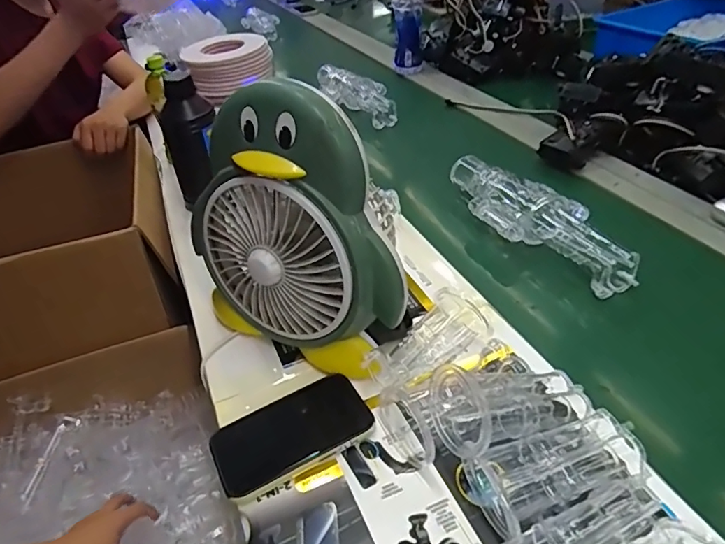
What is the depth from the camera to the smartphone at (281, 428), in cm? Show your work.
Opposite edges: (217, 473), (361, 397)
True size parallel to the image plane ≈ 15.6 cm
Apparent size = √((361 − 217)² + (473 − 397)²) = 163 px
Focal length ≈ 500 px
Depth = focal length × true size ÷ apparent size = 500 × 15.6 ÷ 163 = 47.9 cm
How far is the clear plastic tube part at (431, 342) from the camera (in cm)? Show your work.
Opposite edges: (374, 379), (486, 314)
True size parallel to the image plane ≈ 13.5 cm
Apparent size = √((486 − 374)² + (379 − 314)²) = 129 px
Depth = focal length × true size ÷ apparent size = 500 × 13.5 ÷ 129 = 52.3 cm
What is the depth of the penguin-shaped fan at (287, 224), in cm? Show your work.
Opposite edges: (241, 88), (335, 368)
True size parallel to the image plane ≈ 29.9 cm
Apparent size = √((335 − 241)² + (368 − 88)²) = 295 px
Depth = focal length × true size ÷ apparent size = 500 × 29.9 ÷ 295 = 50.7 cm
